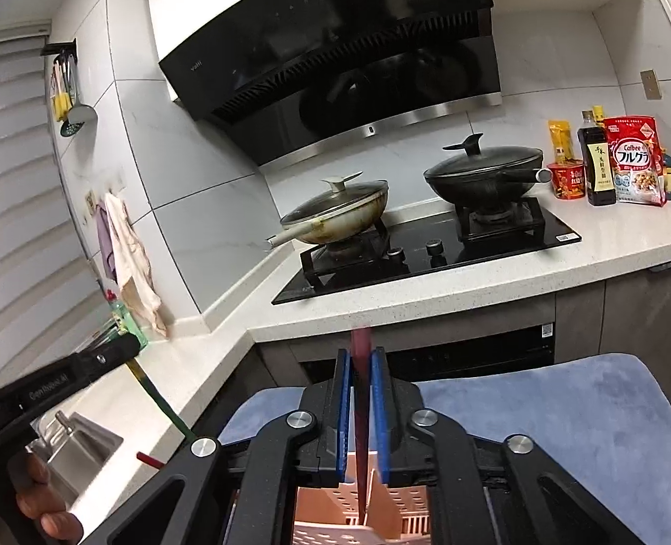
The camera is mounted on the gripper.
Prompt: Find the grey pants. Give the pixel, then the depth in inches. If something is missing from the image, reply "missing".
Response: missing

Prompt: I need to know: is the spot at pixel (x=560, y=269) nearer the camera than the spot at pixel (x=310, y=246) is? Answer yes or no.
Response: yes

Prompt: Tell me the depth offset from the spot at pixel (x=592, y=380) to the spot at pixel (x=456, y=186). (Unit: inches)
Response: 14.3 inches

